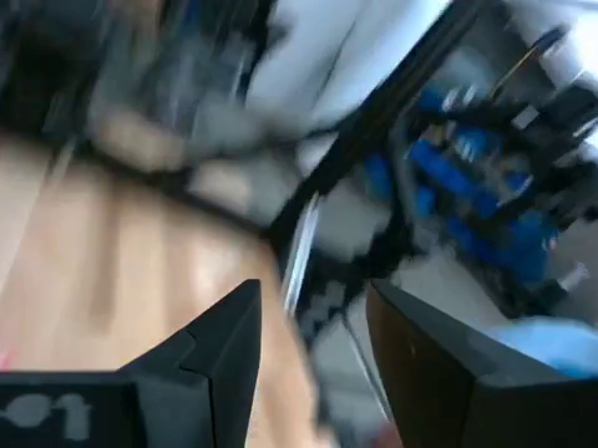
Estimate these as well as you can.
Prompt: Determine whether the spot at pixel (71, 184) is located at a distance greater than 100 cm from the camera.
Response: Nope

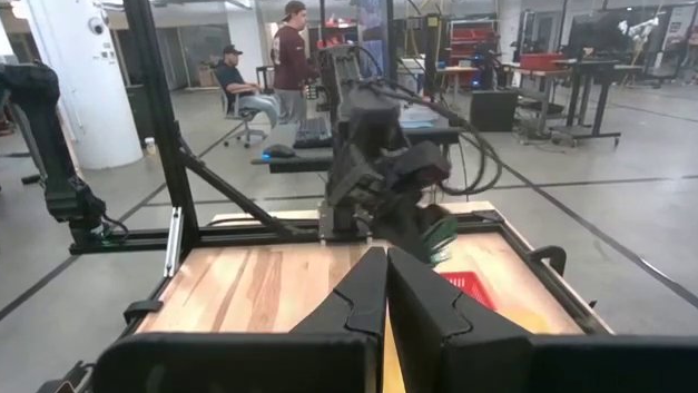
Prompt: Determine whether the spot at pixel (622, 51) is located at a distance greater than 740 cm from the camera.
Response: Nope

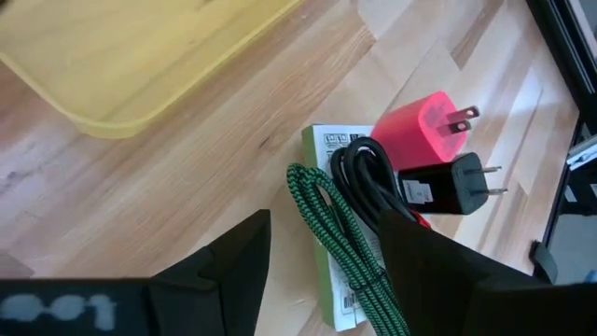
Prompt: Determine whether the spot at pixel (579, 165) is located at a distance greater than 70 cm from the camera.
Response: Nope

